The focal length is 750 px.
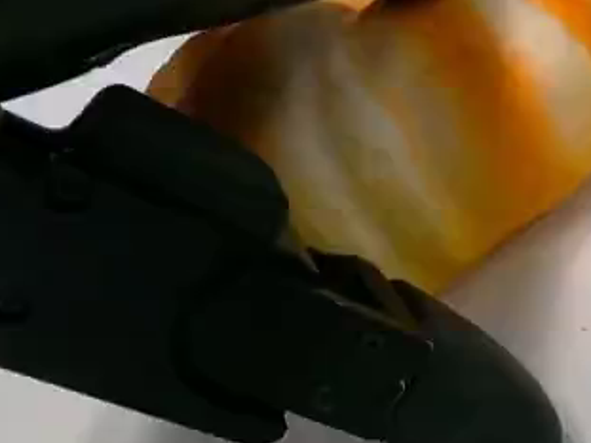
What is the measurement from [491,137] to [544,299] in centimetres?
3.2

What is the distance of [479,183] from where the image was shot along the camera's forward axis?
12.4 cm

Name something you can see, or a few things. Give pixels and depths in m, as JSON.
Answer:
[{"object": "striped orange loaf", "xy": [422, 139], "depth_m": 0.120}]

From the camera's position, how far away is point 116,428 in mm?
174

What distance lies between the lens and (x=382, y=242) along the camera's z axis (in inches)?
4.89

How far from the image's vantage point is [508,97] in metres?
0.12

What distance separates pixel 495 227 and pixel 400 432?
4.5 cm

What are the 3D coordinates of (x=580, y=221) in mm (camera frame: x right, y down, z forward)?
(53, 0, 135)

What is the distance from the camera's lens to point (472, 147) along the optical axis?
122mm

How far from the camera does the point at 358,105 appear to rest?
11.9 cm

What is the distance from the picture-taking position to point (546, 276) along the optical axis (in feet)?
0.44

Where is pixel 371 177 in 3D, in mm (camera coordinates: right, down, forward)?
(12, -7, 121)

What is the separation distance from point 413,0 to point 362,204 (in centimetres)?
3.5

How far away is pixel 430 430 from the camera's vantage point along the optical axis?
0.324 feet

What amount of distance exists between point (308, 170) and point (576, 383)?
0.06m
